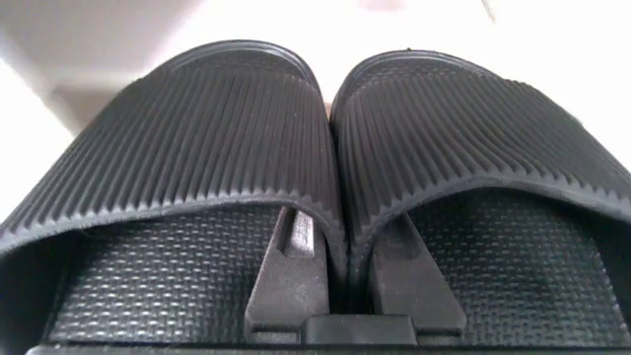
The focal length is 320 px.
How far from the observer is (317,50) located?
0.245 metres

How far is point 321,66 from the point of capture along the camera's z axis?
24.3 cm

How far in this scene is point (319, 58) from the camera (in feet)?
0.801

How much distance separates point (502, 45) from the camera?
258 millimetres
